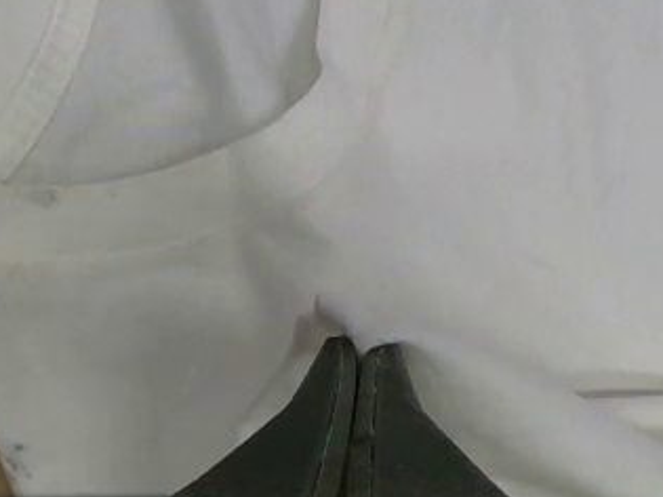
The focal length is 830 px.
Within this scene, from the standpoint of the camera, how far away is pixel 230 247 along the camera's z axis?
24.2 centimetres

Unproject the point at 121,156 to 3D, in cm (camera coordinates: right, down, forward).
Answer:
(-5.8, -2.5, 23.4)

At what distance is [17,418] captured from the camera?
230mm

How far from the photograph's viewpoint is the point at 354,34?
0.247 m

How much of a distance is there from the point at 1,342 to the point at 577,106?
7.35 inches

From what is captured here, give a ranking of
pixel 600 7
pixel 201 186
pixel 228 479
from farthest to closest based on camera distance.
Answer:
pixel 600 7 > pixel 201 186 > pixel 228 479

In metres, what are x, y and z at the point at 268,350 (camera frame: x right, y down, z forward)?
(-0.018, 0.030, 0.245)

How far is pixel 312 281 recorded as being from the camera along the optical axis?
0.245 metres

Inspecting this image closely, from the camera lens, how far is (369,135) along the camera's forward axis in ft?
0.824

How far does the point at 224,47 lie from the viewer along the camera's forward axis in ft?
0.781

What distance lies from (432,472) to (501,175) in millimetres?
187

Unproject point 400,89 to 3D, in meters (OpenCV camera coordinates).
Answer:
(0.022, -0.049, 0.252)

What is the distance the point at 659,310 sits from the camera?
278mm

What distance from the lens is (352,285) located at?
9.89 inches

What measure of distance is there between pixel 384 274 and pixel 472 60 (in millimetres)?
73

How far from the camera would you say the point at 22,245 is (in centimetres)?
22.5

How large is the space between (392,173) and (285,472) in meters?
0.176

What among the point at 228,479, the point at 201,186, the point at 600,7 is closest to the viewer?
the point at 228,479

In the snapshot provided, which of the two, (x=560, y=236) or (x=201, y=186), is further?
(x=560, y=236)

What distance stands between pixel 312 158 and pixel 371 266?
0.122 feet

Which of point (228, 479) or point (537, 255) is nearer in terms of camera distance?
point (228, 479)

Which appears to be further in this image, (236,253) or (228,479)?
(236,253)

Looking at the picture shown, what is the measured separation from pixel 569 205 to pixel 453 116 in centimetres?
4.9
